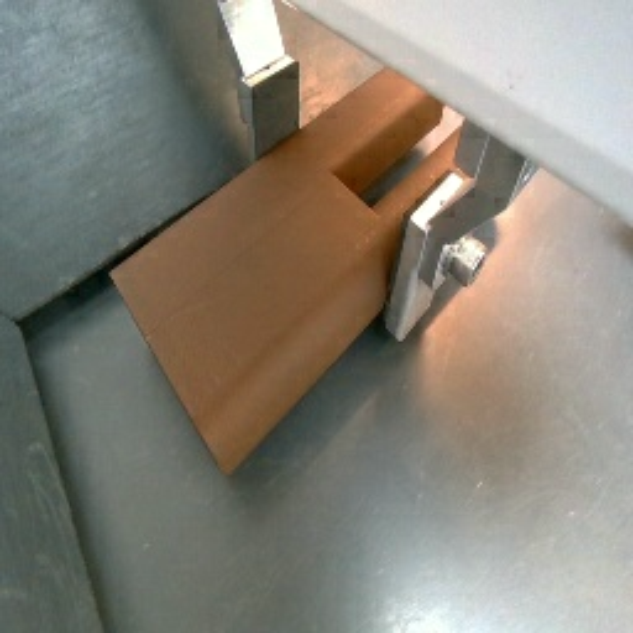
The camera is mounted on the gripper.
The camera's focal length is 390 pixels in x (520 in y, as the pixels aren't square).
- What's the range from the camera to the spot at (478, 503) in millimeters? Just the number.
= 115
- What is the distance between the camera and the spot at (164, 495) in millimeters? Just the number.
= 119
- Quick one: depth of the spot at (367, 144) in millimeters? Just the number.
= 161
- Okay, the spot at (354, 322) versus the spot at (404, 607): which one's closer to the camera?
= spot at (404, 607)
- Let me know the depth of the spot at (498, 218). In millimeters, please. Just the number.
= 169
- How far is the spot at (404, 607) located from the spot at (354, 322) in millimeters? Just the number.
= 66
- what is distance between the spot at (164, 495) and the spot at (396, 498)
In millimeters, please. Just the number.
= 71
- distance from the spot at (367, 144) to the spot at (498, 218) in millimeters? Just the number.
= 63
